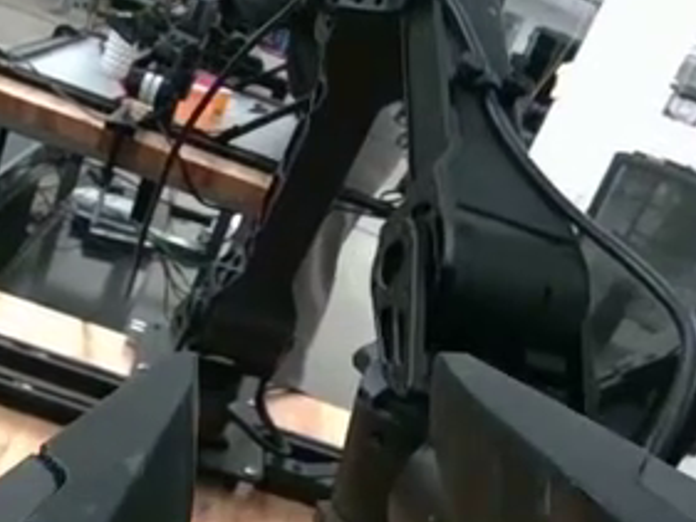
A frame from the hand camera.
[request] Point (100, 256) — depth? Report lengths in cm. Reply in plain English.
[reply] From where the picture was taken, point (100, 256) is about 268.2 cm away.
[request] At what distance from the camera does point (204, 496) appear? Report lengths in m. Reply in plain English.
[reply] The z-distance from the camera to point (204, 496) is 0.628 m.
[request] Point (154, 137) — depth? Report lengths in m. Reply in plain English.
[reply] From where the picture was taken, point (154, 137) is about 1.662 m away.
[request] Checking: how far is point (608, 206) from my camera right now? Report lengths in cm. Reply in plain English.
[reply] Point (608, 206) is at a depth of 248.8 cm.
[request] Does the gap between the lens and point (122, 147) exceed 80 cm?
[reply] yes
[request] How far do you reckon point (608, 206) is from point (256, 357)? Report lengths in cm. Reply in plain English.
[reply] The direct distance between point (608, 206) and point (256, 357) works out to 204.4 cm.
